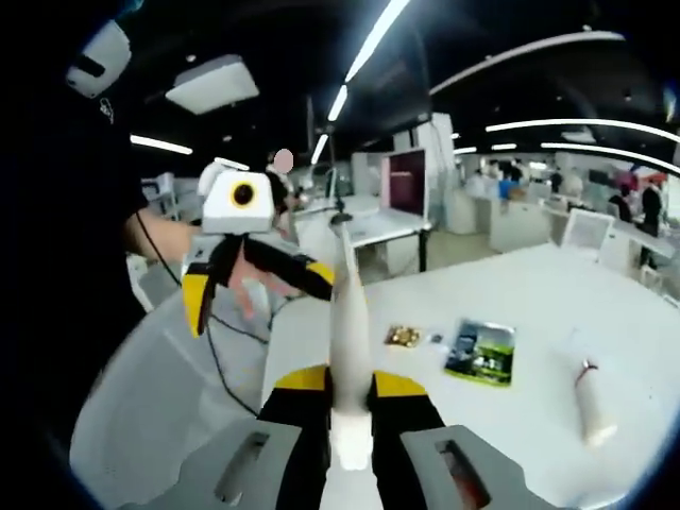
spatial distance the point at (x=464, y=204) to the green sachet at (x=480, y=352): 3587 millimeters
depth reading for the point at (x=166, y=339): 228 millimeters
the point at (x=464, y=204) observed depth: 3304 millimeters
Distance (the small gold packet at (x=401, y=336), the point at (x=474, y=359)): 147 millimeters
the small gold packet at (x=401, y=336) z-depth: 410 millimeters
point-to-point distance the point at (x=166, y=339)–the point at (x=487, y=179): 3561 millimeters
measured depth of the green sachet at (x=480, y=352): 324 millimeters
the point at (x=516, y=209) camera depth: 2102 millimeters
